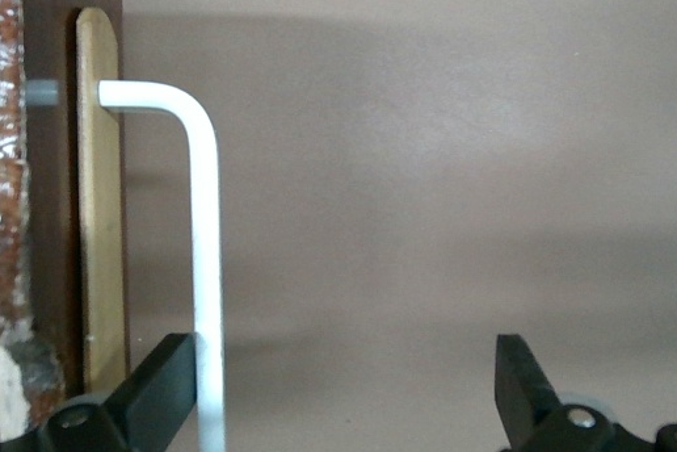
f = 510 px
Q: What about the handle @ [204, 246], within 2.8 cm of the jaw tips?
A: no
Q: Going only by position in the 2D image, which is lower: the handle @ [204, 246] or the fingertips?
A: the fingertips
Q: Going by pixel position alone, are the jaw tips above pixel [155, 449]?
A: yes
